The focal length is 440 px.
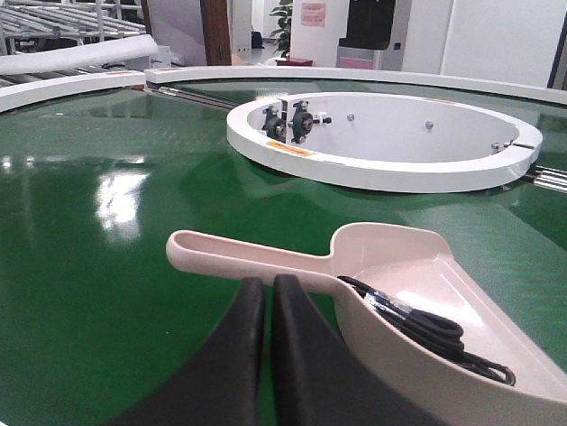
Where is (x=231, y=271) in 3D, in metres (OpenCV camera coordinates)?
(-0.035, 0.039, 0.297)

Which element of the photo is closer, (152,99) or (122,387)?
(122,387)

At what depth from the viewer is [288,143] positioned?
3.630ft

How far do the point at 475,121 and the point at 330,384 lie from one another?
1071mm

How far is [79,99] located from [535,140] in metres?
1.021

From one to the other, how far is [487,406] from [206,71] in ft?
4.660

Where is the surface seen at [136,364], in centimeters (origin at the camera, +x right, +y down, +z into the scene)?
(-10.5, 10.8, 32.3)

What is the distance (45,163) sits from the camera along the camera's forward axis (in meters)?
0.682

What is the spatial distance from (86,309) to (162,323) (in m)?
0.068

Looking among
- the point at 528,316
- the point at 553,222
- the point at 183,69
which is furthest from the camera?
the point at 183,69

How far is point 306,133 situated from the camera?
111.5 centimetres

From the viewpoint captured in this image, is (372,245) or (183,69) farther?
(183,69)

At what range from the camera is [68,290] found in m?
0.395

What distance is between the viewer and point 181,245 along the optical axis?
11.86 inches

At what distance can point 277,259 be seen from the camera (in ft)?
1.056

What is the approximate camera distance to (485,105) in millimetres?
1349

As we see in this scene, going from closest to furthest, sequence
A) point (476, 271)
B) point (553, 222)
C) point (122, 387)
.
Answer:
point (122, 387)
point (476, 271)
point (553, 222)

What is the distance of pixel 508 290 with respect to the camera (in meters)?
0.438

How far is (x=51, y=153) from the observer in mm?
724

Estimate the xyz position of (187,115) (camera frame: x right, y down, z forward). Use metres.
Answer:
(-0.225, -0.228, 1.026)

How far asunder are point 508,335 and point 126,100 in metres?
1.040

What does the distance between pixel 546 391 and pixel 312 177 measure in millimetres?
405

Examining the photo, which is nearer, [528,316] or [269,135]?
[528,316]
